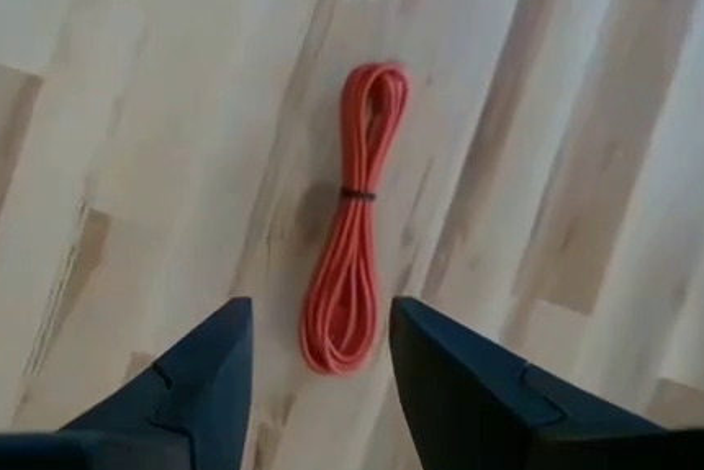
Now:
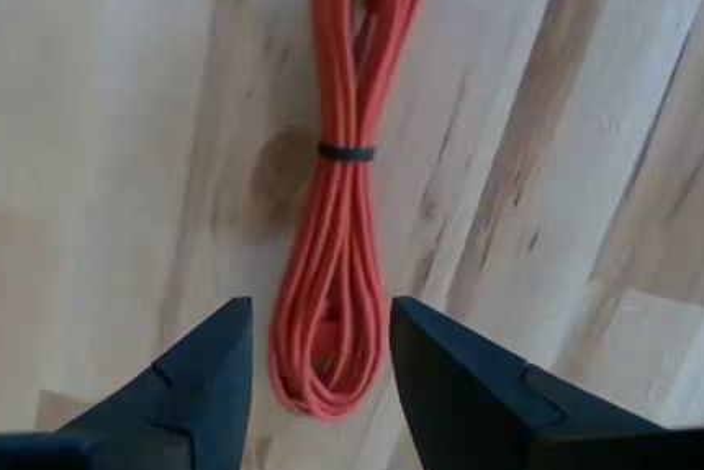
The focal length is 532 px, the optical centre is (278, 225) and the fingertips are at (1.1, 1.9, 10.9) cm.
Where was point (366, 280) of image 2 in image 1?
[367, 278]
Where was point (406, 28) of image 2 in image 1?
[396, 124]
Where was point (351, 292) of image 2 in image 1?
[356, 285]
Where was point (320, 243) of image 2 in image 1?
[338, 253]
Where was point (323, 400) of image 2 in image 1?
[336, 360]
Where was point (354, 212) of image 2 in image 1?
[361, 234]
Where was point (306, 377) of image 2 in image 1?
[326, 344]
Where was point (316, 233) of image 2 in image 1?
[336, 245]
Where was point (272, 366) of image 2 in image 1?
[302, 336]
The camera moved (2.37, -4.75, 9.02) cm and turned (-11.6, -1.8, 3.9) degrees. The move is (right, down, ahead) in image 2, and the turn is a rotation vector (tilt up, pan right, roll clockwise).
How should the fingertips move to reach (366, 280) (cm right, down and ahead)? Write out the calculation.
In image 1: (367, 278)
Lens distortion: small
Without the rotation = (367, 278) rotated by (11.6, 1.8, -3.9) degrees = (384, 163)
Disparity in y = 163 - 280 = -117 px
Pixels from centre = 163 - 225 = -62 px
Depth = (focal length * move down - pixels from centre * move ahead) / disparity = (532 * (-4.75) - (-62) * 9.02) / (-117) = (-2527 - (-559.24)) / (-117) = -1967.76 / (-117) = 16.8 cm
Right of the camera = (x - centre x) * depth / focal length = (366 - 278) * 16.8 / 532 = 2.8 cm
Down from the camera = (y - centre y) * depth / focal length = (280 - 225) * 16.8 / 532 = 1.7 cm
Offset = (right, down, depth) - fingertips = (2.8, 1.7, 16.8) - (1.1, 1.9, 10.9) = (1.7, -0.2, 5.9) cm
If I closed now, would that point be between the fingertips? no
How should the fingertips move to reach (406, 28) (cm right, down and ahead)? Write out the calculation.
In image 1: (396, 124)
Lens distortion: small
Without the rotation = (396, 124) rotated by (11.6, 1.8, -3.9) degrees = (410, -4)
Disparity in y = -4 - 28 = -32 px
Pixels from centre = -4 - 225 = -229 px
Depth = (focal length * move down - pixels from centre * move ahead) / disparity = (532 * (-4.75) - (-229) * 9.02) / (-32) = (-2527 - (-2065.58)) / (-32) = -461.42 / (-32) = 14.4 cm
Right of the camera = (x - centre x) * depth / focal length = (406 - 278) * 14.4 / 532 = 3.5 cm
Down from the camera = (y - centre y) * depth / focal length = (28 - 225) * 14.4 / 532 = -5.3 cm
Offset = (right, down, depth) - fingertips = (3.5, -5.3, 14.4) - (1.1, 1.9, 10.9) = (2.4, -7.2, 3.5) cm
If I closed now, would that point be between the fingertips? no
